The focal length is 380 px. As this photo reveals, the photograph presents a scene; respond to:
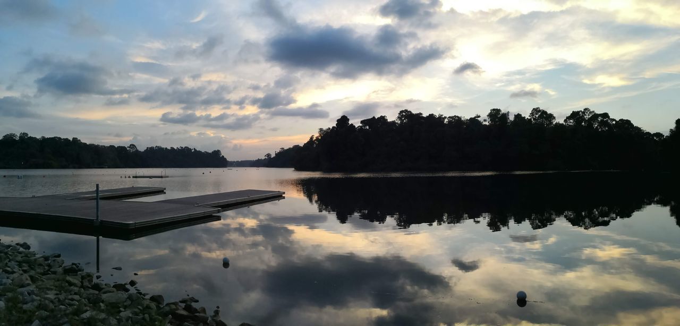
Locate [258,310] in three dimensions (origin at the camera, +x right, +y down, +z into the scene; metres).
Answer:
(-1.38, 2.53, 6.42)

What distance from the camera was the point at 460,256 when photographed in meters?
9.96

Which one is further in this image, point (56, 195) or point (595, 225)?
point (56, 195)

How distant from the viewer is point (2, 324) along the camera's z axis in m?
4.33

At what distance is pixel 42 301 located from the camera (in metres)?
5.24

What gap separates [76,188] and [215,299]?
35323 mm

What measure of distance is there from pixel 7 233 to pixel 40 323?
12.0 meters

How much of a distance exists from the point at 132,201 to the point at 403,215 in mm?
13530

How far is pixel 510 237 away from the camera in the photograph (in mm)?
12398

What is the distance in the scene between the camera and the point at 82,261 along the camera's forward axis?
9523 mm

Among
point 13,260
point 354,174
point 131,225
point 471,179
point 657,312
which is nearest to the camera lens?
point 657,312

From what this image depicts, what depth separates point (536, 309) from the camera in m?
6.43

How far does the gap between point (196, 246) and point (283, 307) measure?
19.2 feet

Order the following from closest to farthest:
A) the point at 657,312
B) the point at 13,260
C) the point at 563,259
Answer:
the point at 657,312
the point at 13,260
the point at 563,259

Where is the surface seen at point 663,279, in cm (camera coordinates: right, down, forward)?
(688, 248, 798)

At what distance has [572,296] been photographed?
7.05 metres

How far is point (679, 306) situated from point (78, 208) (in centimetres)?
1943

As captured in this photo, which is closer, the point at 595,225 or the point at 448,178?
the point at 595,225

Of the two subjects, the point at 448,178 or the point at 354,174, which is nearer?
the point at 448,178

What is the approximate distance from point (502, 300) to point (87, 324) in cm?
649

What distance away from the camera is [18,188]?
34375 millimetres

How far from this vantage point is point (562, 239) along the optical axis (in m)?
12.0

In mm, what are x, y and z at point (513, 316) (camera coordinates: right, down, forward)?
(2824, 2495, 6121)
